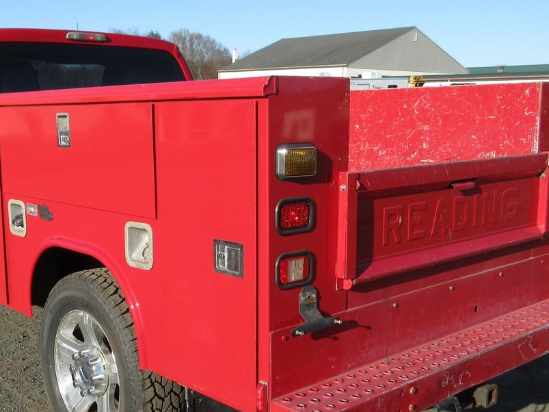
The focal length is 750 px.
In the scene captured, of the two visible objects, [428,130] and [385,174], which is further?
[428,130]

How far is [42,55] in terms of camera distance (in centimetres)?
498

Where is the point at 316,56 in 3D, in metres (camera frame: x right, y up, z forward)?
(2.85, 10.27, 52.87)

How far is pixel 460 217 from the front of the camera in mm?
3472

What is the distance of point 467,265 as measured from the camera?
3.59 m

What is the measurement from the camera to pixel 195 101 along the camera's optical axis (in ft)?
8.96

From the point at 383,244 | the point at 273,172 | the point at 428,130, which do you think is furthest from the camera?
the point at 428,130

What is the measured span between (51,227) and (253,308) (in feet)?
4.78

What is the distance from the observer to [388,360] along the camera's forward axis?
3194mm

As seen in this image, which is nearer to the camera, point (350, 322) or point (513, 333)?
point (350, 322)

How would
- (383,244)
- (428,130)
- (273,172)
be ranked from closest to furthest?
1. (273,172)
2. (383,244)
3. (428,130)

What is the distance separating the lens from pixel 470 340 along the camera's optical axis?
351 cm

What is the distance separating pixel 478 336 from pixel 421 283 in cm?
47

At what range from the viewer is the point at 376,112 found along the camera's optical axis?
4.62m

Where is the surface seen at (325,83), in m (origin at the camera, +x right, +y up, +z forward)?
(0.18, 0.43, 2.69)

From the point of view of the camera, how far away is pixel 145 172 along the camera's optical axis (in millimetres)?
3013

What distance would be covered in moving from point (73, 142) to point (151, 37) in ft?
8.43

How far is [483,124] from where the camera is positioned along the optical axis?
13.8 feet

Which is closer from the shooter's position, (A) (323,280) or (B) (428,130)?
(A) (323,280)

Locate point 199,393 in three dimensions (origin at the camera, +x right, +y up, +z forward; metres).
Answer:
(-0.30, -0.74, 2.93)

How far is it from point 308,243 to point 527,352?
4.85 feet

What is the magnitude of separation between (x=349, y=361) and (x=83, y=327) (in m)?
1.33

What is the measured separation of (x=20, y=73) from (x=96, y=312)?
220 centimetres
